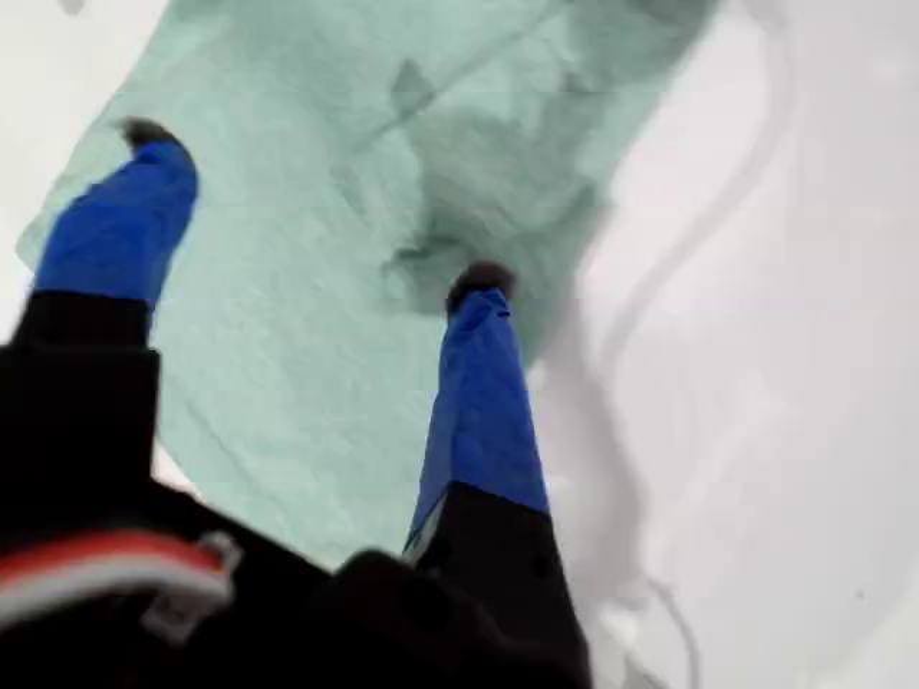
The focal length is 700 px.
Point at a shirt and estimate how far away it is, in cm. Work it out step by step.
Pixel: (316, 418)
Endpoints: (143, 54), (553, 308)
Size in pixels = √((553 - 143)² + (308 - 54)²) = 482 px
Real size ≈ 28.3 cm
Distance from the camera = focal length · real size / size in pixels = 700 · 28.3 / 482 = 41.1 cm
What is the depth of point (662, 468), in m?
0.356
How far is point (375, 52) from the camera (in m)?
0.368
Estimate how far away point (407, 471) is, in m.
0.404
